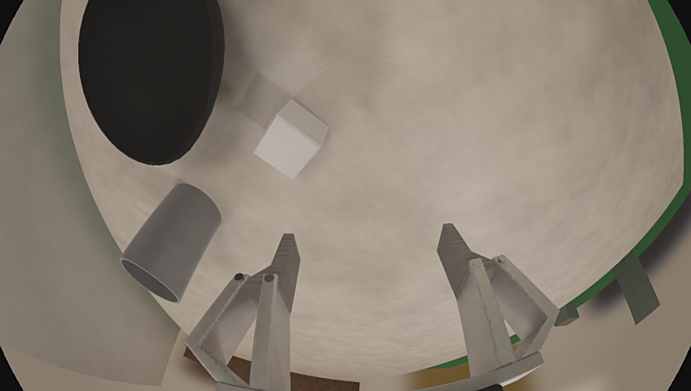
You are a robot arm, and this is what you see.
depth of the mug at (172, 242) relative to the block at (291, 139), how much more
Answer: ~0.033 m
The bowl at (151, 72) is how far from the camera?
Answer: ~0.142 m
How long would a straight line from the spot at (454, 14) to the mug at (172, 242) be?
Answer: ~0.299 m
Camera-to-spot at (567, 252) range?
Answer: ~0.258 m
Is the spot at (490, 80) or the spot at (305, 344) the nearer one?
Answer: the spot at (490, 80)
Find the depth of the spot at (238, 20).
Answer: ~0.124 m
